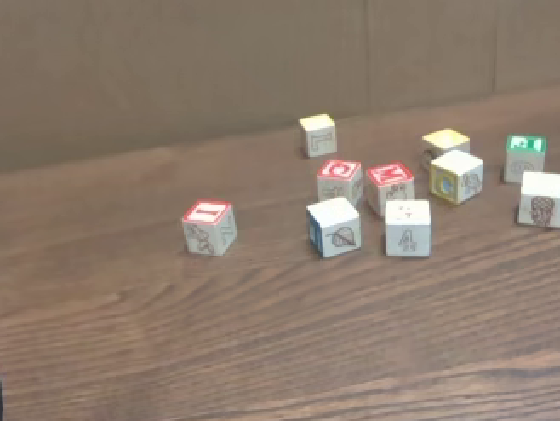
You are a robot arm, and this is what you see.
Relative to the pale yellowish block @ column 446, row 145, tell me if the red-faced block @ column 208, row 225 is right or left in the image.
left
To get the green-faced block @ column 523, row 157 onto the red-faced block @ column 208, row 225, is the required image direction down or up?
down
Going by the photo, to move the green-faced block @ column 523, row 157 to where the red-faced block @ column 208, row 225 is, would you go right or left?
left
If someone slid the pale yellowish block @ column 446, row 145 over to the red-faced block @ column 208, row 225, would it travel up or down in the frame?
down
